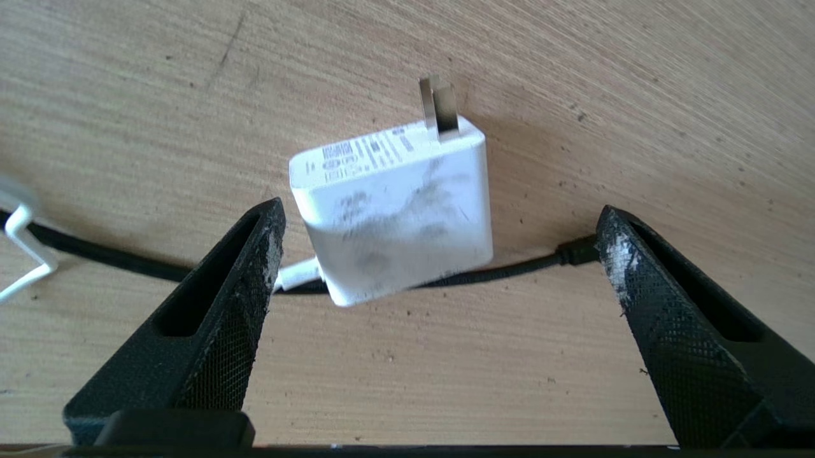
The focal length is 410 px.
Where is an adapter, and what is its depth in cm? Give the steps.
Position in the image: (395, 210)
Edge pixels: (303, 218), (486, 163)
Apparent size = sqrt((486 - 303)^2 + (218 - 163)^2) = 191 px
Physical size: about 5.5 cm
Depth = focal length * physical size / apparent size = 410 * 5.5 / 191 = 11.8 cm
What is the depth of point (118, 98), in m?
0.126
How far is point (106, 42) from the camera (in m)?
0.118
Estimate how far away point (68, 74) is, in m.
0.120
